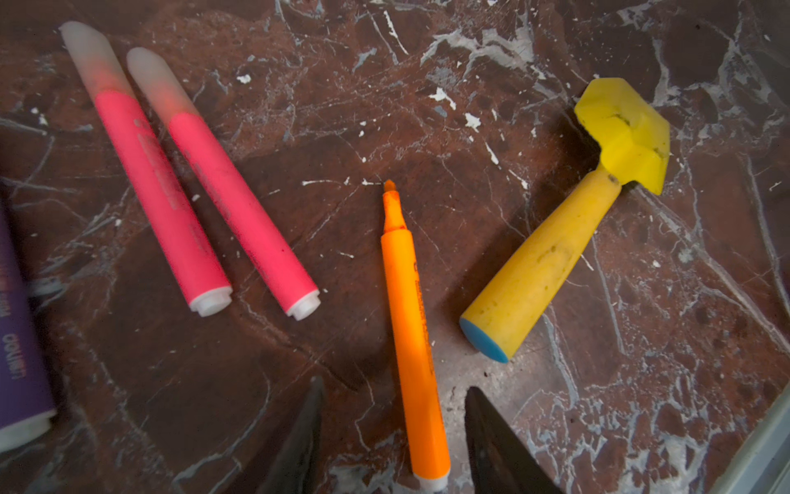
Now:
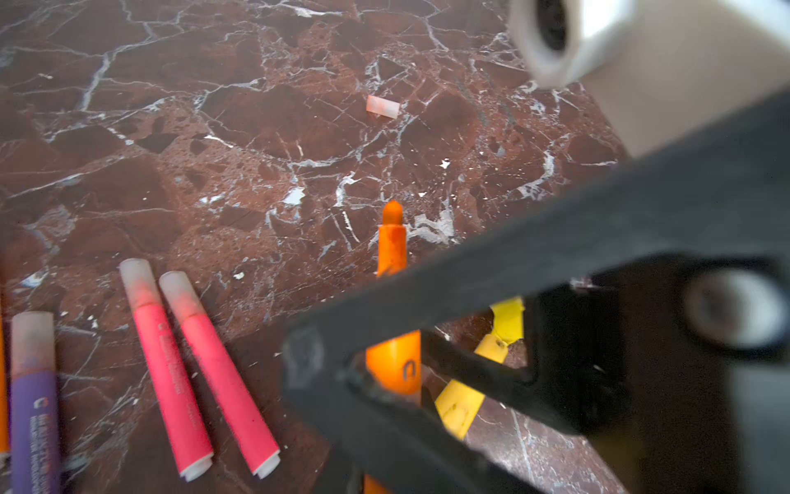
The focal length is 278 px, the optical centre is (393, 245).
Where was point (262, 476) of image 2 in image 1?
[299, 317]
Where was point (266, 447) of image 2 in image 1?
[302, 284]
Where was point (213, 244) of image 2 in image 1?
[202, 33]
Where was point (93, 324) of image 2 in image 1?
[40, 119]
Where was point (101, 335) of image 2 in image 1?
[55, 135]
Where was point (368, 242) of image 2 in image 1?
[421, 56]
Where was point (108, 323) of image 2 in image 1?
[63, 120]
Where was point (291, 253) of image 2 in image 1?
[314, 57]
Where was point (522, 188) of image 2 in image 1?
[623, 12]
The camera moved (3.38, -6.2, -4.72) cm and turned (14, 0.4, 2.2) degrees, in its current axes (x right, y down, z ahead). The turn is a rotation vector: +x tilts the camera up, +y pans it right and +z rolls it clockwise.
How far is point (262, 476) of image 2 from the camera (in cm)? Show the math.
Same point in image 1: (299, 317)
Lens distortion: small, but non-square pixels can throw off triangulation
Estimated depth ≈ 15.0 cm
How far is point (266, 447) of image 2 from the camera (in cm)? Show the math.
Same point in image 1: (302, 284)
Lens distortion: small, but non-square pixels can throw off triangulation
Estimated depth ≈ 15.3 cm
